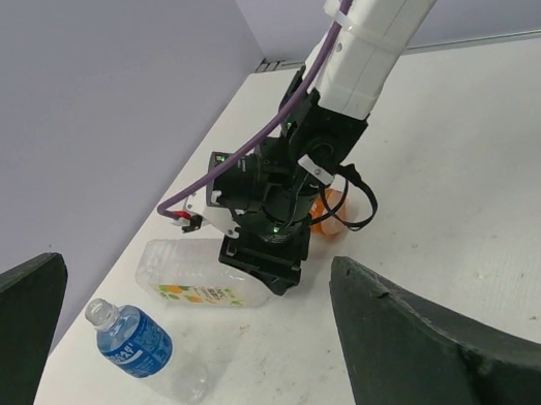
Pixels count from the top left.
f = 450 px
the blue-labelled bottle along-axis offset from the fingertips: 4.5 inches
the blue-labelled bottle lateral offset relative to the gripper: left by 3.1 inches
